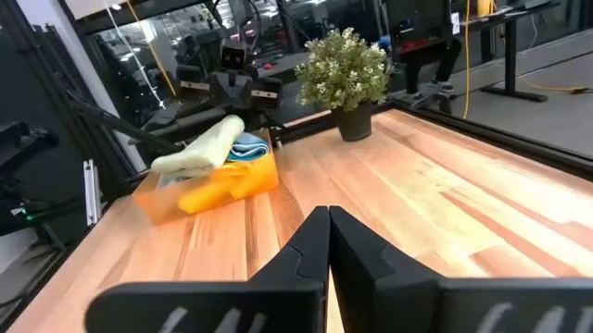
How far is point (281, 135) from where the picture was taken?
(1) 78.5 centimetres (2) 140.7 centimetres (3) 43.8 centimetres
(1) 78.5 centimetres
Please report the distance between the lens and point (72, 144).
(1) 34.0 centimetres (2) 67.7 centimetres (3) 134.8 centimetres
(2) 67.7 centimetres
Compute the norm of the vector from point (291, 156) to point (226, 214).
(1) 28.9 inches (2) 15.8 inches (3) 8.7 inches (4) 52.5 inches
(3) 8.7 inches
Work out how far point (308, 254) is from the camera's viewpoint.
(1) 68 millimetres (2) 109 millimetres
(1) 68 millimetres
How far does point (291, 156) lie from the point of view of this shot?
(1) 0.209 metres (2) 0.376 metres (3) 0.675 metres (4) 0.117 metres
(3) 0.675 metres
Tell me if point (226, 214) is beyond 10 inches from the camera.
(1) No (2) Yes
(2) Yes
